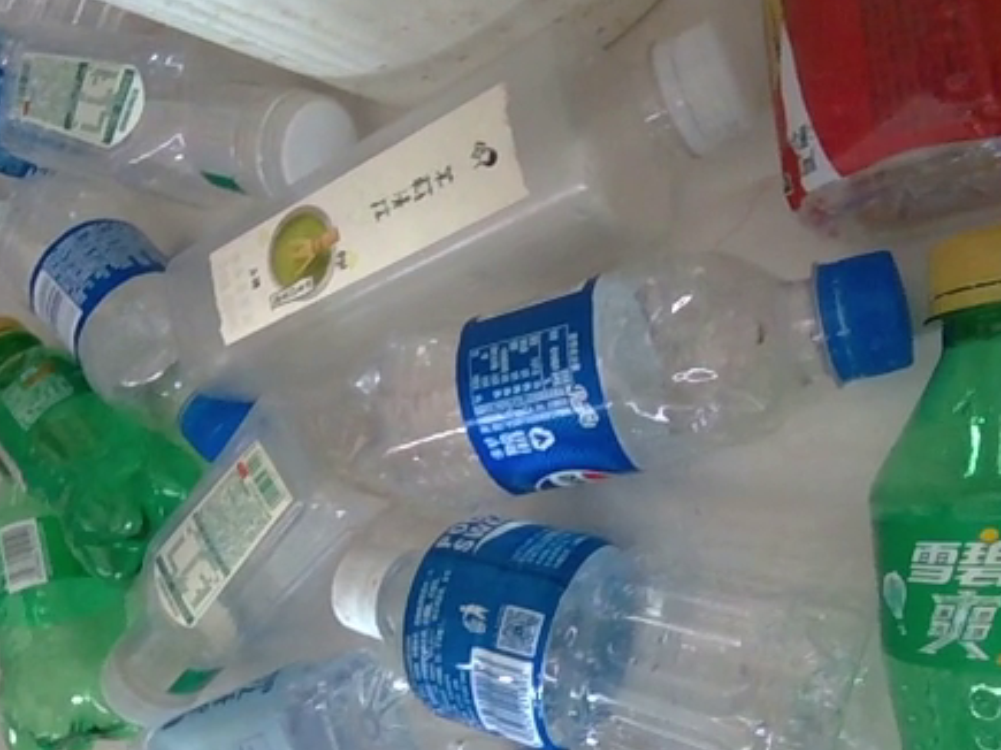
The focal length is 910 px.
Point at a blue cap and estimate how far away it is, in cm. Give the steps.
Location: (861, 293)
Edge pixels: (853, 259), (876, 374)
Size in the image = √((876 − 853)² + (374 − 259)²) = 117 px
Actual size ≈ 2.8 cm
Distance from the camera = focal length × actual size ÷ size in the image = 910 × 2.8 ÷ 117 = 21.8 cm
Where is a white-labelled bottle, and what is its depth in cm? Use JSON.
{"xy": [502, 192], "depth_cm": 24.2}
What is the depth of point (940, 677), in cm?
18.6
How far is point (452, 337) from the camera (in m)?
0.262
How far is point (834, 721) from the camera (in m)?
0.201
